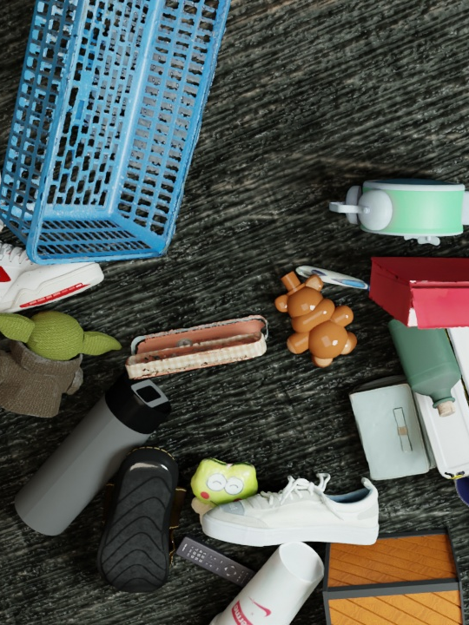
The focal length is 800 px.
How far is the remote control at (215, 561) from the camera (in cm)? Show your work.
Edge pixels: (179, 544), (250, 580)
Real size parallel to the image plane ≈ 11.3 cm
Size in the image = sqrt((250 - 179)^2 + (580 - 544)^2) = 80 px
Distance from the camera = focal length * real size / size in the image = 800 * 11.3 / 80 = 113.0 cm
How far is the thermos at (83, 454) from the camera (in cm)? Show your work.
Edge pixels: (155, 384), (29, 526)
Real size parallel to the image plane ≈ 25.6 cm
Size in the image = sqrt((155 - 29)^2 + (526 - 384)^2) = 190 px
Distance from the camera = focal length * real size / size in the image = 800 * 25.6 / 190 = 107.8 cm
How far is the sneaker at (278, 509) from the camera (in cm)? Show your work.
Edge pixels: (202, 514), (378, 511)
Real size parallel to the image plane ≈ 23.5 cm
Size in the image = sqrt((378 - 202)^2 + (514 - 511)^2) = 176 px
Distance from the camera = focal length * real size / size in the image = 800 * 23.5 / 176 = 106.8 cm
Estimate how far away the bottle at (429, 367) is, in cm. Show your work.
Edge pixels: (416, 327), (447, 416)
Real size parallel to the image plane ≈ 11.5 cm
Size in the image = sqrt((447 - 416)^2 + (416 - 327)^2) = 94 px
Distance from the camera = focal length * real size / size in the image = 800 * 11.5 / 94 = 97.9 cm
